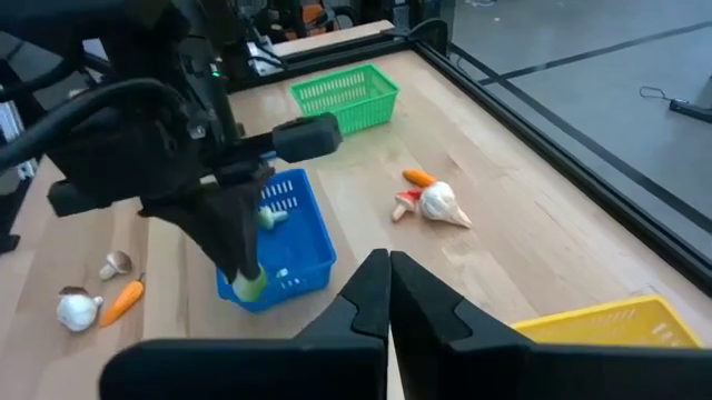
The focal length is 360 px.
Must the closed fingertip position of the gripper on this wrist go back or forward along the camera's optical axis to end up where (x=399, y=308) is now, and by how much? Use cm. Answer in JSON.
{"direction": "back", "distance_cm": 2.3}

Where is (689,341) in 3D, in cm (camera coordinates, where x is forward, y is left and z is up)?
(27.5, -25.3, -10.6)

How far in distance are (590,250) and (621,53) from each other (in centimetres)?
268.8

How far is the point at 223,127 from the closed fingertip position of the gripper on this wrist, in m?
0.145

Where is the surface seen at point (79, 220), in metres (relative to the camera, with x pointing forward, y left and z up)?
(0.492, 0.381, -0.024)

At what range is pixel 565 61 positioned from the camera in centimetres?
236.7

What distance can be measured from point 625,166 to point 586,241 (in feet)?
5.288

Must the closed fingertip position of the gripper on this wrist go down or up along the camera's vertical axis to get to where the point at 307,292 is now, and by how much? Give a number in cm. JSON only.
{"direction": "down", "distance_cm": 7.6}

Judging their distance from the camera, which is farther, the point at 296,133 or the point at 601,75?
the point at 601,75

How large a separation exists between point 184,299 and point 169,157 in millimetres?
283

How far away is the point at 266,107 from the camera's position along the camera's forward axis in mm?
660

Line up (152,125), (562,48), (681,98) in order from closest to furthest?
(152,125) → (681,98) → (562,48)

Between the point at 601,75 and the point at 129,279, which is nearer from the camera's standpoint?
the point at 129,279

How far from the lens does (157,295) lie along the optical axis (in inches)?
15.76

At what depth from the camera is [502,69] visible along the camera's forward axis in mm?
2354

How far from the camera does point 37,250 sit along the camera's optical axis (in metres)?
0.459

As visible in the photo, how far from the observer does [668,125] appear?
1.842 metres

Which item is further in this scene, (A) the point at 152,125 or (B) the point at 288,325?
(B) the point at 288,325

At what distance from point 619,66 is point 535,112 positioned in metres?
0.811

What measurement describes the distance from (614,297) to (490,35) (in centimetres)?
282.5

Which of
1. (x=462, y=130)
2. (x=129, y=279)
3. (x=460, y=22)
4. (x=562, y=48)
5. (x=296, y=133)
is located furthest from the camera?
(x=460, y=22)

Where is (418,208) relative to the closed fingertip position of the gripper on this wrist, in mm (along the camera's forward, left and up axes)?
(343, -66, 12)

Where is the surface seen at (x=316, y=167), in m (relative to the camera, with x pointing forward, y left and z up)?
(0.531, 0.060, 0.052)

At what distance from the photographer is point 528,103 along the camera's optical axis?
206.9 centimetres

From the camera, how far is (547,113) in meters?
1.989

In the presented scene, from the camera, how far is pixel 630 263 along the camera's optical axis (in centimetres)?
38.1

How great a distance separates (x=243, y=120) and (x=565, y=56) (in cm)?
252.1
